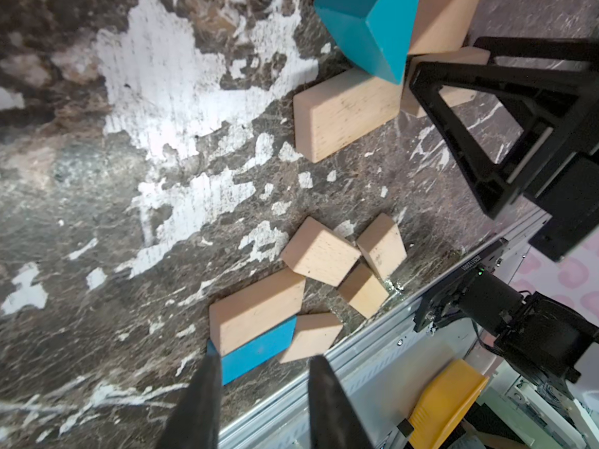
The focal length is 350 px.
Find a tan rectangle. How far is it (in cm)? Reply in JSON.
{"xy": [264, 303], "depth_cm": 19.9}
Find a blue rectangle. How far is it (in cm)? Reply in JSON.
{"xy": [251, 355], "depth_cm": 21.9}
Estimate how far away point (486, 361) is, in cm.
85.7
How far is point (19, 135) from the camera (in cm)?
10.4
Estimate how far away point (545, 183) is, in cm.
14.1
